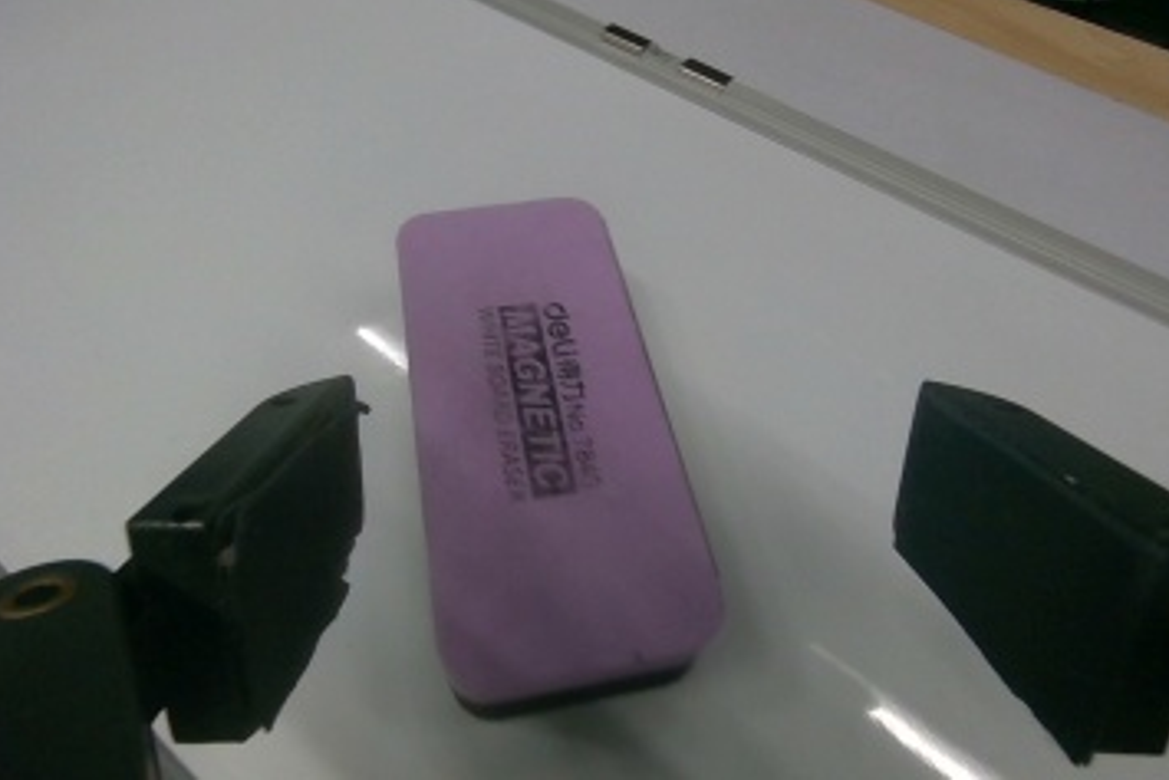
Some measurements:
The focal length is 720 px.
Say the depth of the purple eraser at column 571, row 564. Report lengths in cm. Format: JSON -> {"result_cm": 13}
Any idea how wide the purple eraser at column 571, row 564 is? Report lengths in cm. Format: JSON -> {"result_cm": 5}
